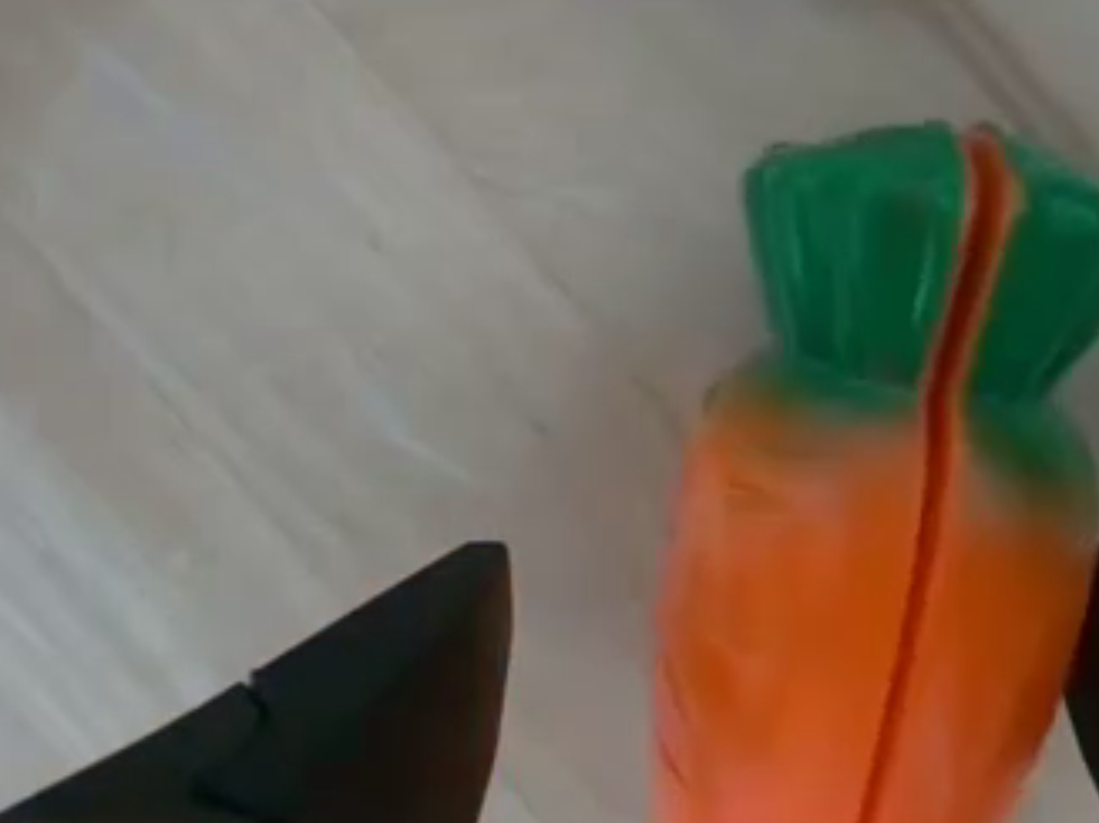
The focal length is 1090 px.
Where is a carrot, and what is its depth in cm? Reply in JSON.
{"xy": [878, 562], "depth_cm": 8.4}
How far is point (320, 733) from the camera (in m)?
0.067
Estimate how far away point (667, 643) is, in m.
0.096
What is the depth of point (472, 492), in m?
0.128
